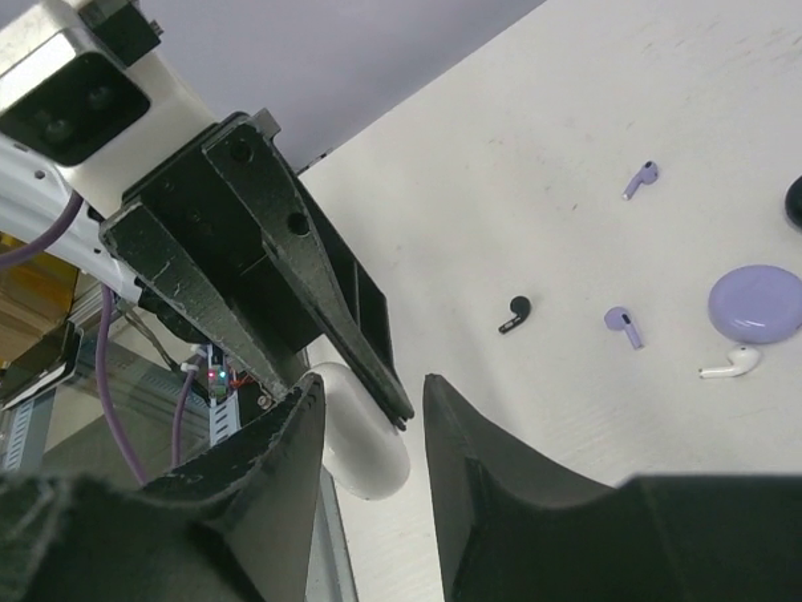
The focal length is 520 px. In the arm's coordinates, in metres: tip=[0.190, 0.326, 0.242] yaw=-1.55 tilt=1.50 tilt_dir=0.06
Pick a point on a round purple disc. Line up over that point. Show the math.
Round purple disc: at (756, 302)
Spot straight below the gripper: (564, 538)
Error right in the picture ≈ 0.140 m
Error up in the picture ≈ 0.110 m
Picture right, in the arm's axes = (cos(yaw), sin(yaw)) = (cos(-1.55), sin(-1.55)) = (0.021, -1.000)
Picture up, in the arm's axes = (-sin(yaw), cos(yaw)) = (1.000, 0.021)
Move = error right × picture right + error up × picture up = 0.140 × (0.021, -1.000) + 0.110 × (1.000, 0.021) = (0.113, -0.138) m
Target = tip + move = (0.190, 0.326) + (0.113, -0.138) = (0.303, 0.188) m
Distance to move = √(0.113² + (-0.138)²) = 0.178 m
Lined up before moving (within 0.02 m)? 0.178 ≥ 0.02, so no
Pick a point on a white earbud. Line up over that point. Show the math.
White earbud: at (744, 358)
Spot straight below the gripper: (564, 538)
Error right in the picture ≈ 0.125 m
Error up in the picture ≈ 0.083 m
Picture right, in the arm's axes = (cos(yaw), sin(yaw)) = (cos(-1.55), sin(-1.55)) = (0.021, -1.000)
Picture up, in the arm's axes = (-sin(yaw), cos(yaw)) = (1.000, 0.021)
Move = error right × picture right + error up × picture up = 0.125 × (0.021, -1.000) + 0.083 × (1.000, 0.021) = (0.086, -0.123) m
Target = tip + move = (0.190, 0.326) + (0.086, -0.123) = (0.276, 0.203) m
Distance to move = √(0.086² + (-0.123)²) = 0.150 m
Lined up before moving (within 0.02 m)? 0.150 ≥ 0.02, so no
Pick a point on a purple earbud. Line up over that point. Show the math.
Purple earbud: at (647, 176)
Spot straight below the gripper: (564, 538)
Error right in the picture ≈ 0.117 m
Error up in the picture ≈ 0.245 m
Picture right, in the arm's axes = (cos(yaw), sin(yaw)) = (cos(-1.55), sin(-1.55)) = (0.021, -1.000)
Picture up, in the arm's axes = (-sin(yaw), cos(yaw)) = (1.000, 0.021)
Move = error right × picture right + error up × picture up = 0.117 × (0.021, -1.000) + 0.245 × (1.000, 0.021) = (0.247, -0.112) m
Target = tip + move = (0.190, 0.326) + (0.247, -0.112) = (0.437, 0.214) m
Distance to move = √(0.247² + (-0.112)²) = 0.271 m
Lined up before moving (within 0.02 m)? 0.271 ≥ 0.02, so no
